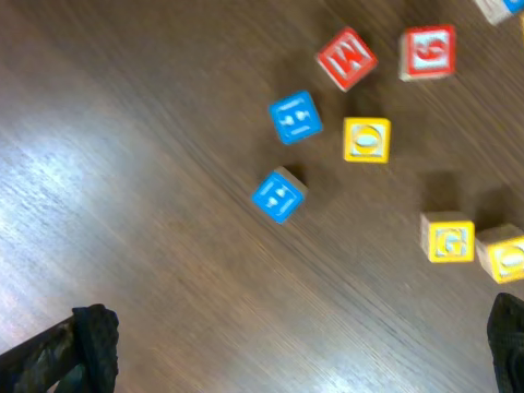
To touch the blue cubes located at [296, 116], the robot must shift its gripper 0 centimetres to the right, 1 centimetre up and 18 centimetres forward.
